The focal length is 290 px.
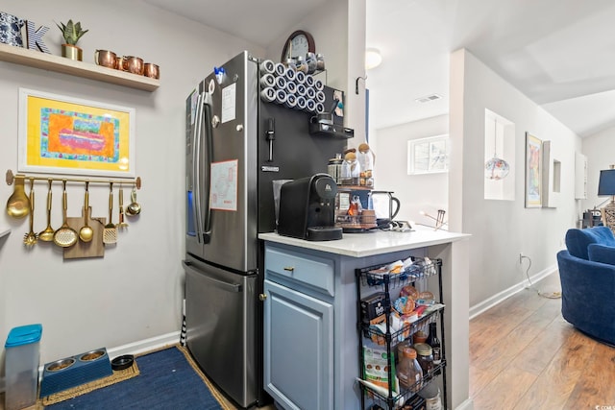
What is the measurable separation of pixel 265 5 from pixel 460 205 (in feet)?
7.96

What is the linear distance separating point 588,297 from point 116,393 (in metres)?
3.50

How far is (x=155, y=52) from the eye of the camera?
220 centimetres

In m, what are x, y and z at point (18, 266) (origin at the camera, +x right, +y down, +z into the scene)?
(-1.71, 0.36, 1.75)

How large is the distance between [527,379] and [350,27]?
2583mm

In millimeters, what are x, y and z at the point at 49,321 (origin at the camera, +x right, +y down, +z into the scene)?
(-1604, 723, 1830)

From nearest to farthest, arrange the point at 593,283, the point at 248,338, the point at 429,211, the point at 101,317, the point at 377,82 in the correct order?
the point at 248,338
the point at 101,317
the point at 593,283
the point at 377,82
the point at 429,211

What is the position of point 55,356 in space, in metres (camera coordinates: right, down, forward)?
(-1.59, 0.95, 1.85)

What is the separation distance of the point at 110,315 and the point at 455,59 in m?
3.70

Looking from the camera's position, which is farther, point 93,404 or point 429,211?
point 429,211

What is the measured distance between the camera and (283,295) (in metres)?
1.37

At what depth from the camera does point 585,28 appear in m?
2.65

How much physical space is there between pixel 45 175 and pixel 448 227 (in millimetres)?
3258

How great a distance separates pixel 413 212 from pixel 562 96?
8.88 ft

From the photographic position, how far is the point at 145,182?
2.17 meters

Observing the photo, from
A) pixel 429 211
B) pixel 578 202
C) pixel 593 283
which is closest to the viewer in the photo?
pixel 593 283

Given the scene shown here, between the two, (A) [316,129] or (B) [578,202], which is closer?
(A) [316,129]

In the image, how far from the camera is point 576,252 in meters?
2.79

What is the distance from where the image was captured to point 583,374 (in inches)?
76.3

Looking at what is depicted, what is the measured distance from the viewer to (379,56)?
10.1 ft

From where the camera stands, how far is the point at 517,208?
3.80 meters

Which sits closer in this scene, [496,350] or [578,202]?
[496,350]

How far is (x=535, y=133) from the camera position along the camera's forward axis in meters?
4.36
